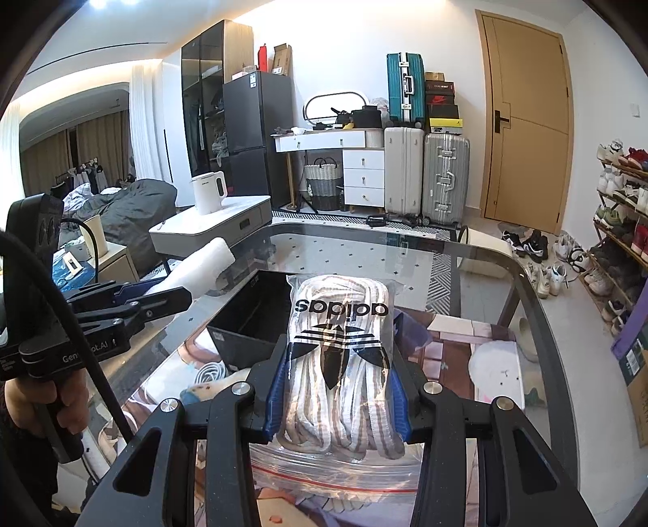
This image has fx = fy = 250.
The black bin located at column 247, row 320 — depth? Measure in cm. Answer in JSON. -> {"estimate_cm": 29.5}
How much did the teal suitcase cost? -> The photo can't tell
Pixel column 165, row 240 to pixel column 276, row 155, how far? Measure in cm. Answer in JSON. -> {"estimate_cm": 143.8}
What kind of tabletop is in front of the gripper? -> A dark-edged glass tabletop
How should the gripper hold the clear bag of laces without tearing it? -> Gently, with light, even pressure
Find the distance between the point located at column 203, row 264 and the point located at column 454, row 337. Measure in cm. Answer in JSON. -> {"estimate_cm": 30.2}
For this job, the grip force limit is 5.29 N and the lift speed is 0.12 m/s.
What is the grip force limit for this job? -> The grip force limit is 5.29 N.
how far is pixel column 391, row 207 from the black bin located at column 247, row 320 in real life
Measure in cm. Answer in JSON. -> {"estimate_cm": 181.7}
